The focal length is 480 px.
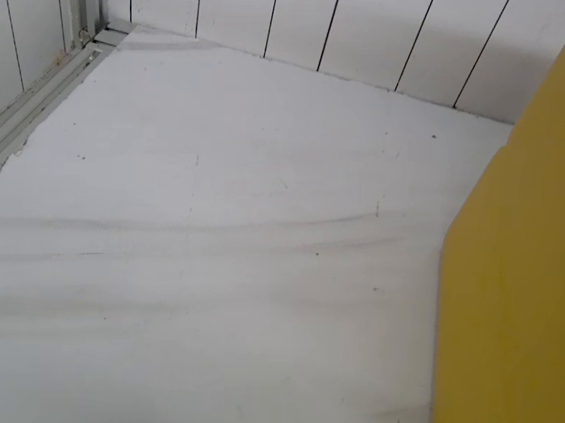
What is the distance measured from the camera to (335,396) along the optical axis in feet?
0.835

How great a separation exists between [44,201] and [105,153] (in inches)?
2.42

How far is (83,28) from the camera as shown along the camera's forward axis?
50.0cm

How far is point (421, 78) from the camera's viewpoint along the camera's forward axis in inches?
20.09

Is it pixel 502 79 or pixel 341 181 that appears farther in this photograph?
pixel 502 79

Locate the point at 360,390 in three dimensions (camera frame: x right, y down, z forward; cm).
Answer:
(3.8, 8.7, 26.1)

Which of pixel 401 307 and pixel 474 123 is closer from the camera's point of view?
pixel 401 307

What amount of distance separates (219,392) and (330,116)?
262mm

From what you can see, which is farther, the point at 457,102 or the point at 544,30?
the point at 457,102

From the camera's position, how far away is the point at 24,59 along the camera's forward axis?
43.0cm

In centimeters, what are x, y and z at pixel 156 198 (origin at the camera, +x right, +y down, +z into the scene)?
(-8.5, -0.8, 31.8)

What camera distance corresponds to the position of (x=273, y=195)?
1.136 feet

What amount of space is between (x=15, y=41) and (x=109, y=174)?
0.643 feet

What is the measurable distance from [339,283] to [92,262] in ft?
0.486

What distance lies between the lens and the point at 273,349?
26.3cm

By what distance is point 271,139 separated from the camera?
15.48 inches

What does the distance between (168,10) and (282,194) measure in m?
0.277

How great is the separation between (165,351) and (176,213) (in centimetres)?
9.7

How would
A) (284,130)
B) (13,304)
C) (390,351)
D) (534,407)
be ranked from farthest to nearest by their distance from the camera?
1. (284,130)
2. (390,351)
3. (13,304)
4. (534,407)

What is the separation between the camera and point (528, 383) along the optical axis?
7.06 inches

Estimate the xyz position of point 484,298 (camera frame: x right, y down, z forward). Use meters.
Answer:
(0.089, 0.038, 0.247)

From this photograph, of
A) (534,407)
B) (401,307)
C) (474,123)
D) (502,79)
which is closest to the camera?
(534,407)

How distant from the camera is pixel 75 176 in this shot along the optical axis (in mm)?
316
